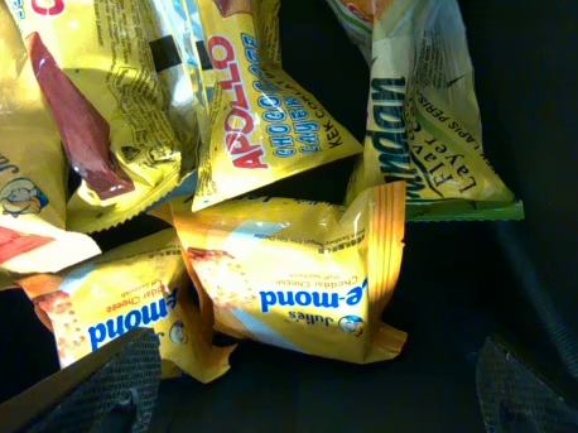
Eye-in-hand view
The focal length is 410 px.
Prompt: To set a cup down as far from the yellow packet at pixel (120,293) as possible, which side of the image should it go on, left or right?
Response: Right

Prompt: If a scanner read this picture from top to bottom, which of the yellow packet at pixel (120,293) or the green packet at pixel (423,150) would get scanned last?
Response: The yellow packet

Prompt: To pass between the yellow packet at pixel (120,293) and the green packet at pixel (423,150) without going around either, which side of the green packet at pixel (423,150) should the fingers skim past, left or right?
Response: Left

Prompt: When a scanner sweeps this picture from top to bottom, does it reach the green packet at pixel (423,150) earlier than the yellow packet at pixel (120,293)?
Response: Yes

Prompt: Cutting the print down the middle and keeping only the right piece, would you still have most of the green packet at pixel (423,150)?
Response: Yes

